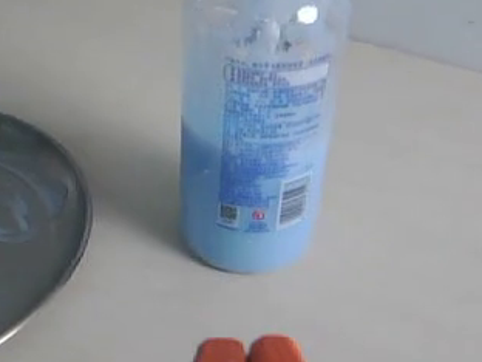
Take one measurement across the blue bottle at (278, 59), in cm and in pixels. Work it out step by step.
True size ≈ 8.1 cm
Opposite edges: (183, 45), (338, 68)
Apparent size = √((338 - 183)² + (68 - 45)²) = 157 px
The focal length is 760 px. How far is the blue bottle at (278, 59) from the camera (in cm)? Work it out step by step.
Distance = focal length × true size / apparent size = 760 × 8.1 / 157 = 39.2 cm
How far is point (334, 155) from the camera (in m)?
0.568
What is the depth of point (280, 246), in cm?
45.7
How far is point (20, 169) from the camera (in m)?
0.525
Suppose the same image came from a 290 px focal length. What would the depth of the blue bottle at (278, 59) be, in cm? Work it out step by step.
Distance = focal length × true size / apparent size = 290 × 8.1 / 157 = 15.0 cm
